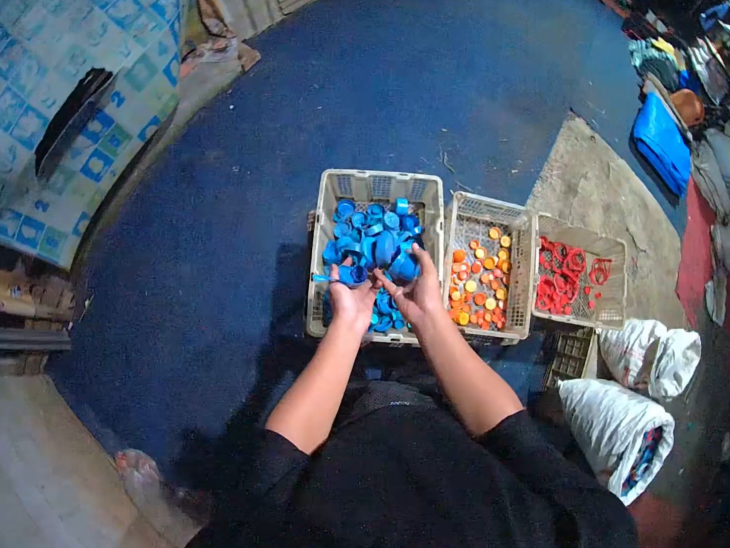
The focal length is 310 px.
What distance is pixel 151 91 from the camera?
1.015 meters

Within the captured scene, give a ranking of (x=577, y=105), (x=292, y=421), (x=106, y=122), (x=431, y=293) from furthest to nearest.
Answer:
1. (x=577, y=105)
2. (x=106, y=122)
3. (x=431, y=293)
4. (x=292, y=421)

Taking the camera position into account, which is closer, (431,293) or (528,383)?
(431,293)

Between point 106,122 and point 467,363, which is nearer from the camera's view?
point 467,363

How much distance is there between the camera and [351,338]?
49.7 centimetres

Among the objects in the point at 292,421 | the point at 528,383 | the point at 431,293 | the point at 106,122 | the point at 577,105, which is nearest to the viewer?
the point at 292,421

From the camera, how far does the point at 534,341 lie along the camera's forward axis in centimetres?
135.5

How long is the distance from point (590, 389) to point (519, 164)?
1.242m

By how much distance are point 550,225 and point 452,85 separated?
1.083m

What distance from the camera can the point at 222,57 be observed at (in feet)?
4.429

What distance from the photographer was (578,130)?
1.552m

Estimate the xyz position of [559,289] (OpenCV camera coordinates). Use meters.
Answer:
(0.733, 0.055, 0.974)

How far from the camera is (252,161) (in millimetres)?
1498

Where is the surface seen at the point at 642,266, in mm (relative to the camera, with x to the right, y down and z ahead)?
(1824, -63, 1367)

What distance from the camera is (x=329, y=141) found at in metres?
1.506

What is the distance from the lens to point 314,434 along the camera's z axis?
40.7cm

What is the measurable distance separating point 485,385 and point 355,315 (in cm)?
24.4

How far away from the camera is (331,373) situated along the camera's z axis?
0.457 meters

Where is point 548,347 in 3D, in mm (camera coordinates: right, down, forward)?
(940, 372, 1320)

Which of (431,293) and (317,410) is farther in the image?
(431,293)

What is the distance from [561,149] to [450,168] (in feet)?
2.689

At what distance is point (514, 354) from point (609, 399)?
0.630 m

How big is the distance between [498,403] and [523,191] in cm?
147.6
